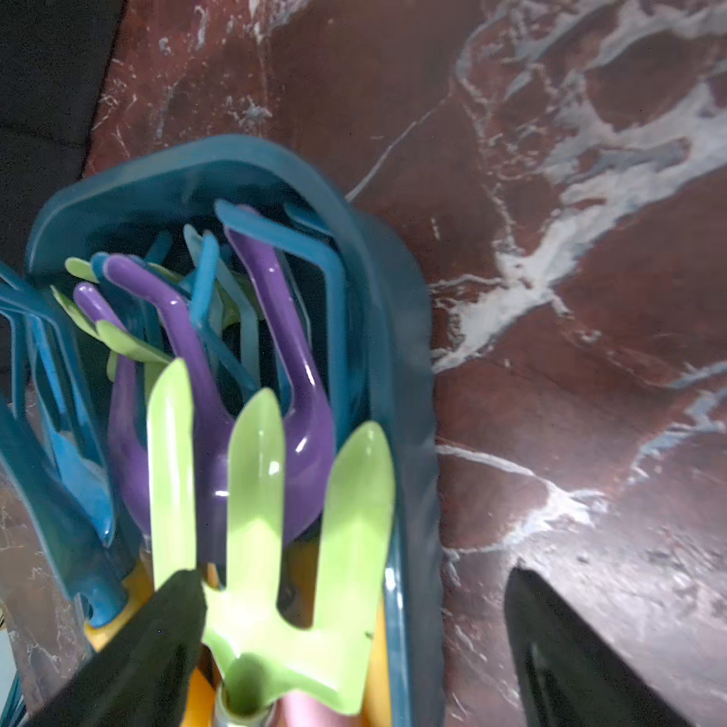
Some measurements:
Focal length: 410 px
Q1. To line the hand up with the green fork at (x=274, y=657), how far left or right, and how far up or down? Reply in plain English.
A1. Translate 2.1 centimeters to the left and 2.9 centimeters down.

